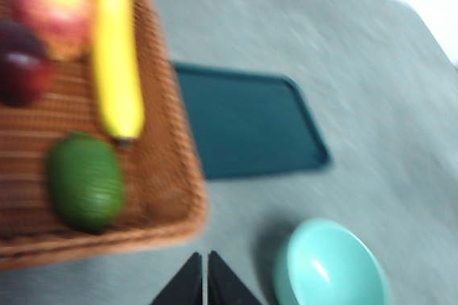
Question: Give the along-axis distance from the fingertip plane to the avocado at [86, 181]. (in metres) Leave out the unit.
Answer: 0.147

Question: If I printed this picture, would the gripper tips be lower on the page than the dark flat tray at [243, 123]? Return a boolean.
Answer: true

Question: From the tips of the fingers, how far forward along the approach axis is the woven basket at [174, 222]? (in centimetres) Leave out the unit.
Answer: 15.9

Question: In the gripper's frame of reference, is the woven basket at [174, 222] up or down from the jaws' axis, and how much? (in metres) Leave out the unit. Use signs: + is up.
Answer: -0.069

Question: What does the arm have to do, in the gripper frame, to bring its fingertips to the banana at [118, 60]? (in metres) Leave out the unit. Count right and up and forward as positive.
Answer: -0.085, 0.050, 0.264

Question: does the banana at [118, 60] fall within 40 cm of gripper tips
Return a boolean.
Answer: true

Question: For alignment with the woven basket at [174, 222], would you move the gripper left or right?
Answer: left

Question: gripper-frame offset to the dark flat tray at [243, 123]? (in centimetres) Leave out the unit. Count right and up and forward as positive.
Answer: 4.8, -3.2, 36.3

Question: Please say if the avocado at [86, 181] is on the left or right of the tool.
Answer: left

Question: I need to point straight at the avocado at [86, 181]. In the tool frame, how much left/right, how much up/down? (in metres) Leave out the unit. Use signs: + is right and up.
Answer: -0.088, -0.029

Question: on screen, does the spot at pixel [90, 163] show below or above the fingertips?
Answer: above

